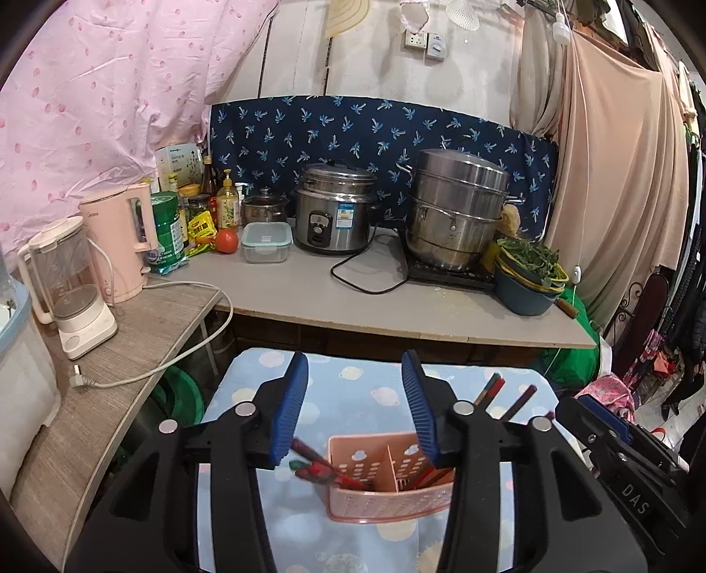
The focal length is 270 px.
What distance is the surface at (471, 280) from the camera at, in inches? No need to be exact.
29
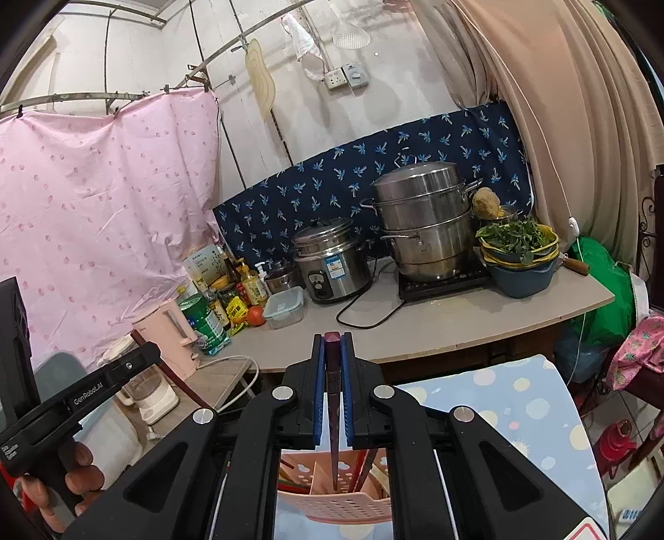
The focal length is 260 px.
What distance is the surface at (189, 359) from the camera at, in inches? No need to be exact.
28
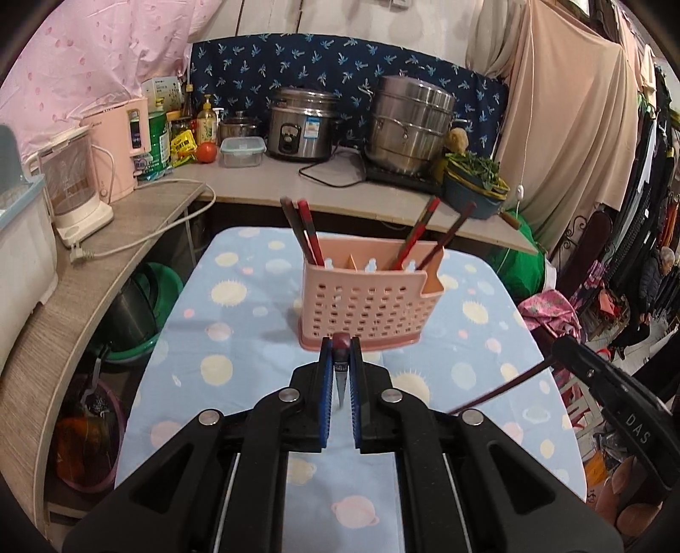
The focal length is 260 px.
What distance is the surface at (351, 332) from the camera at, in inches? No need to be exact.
13
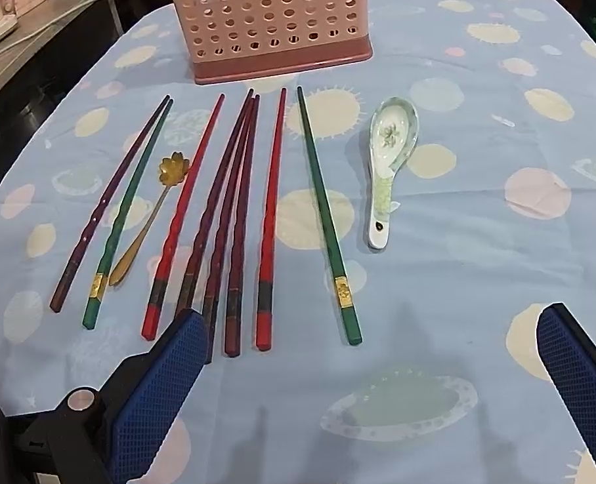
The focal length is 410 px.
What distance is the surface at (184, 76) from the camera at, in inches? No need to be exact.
16
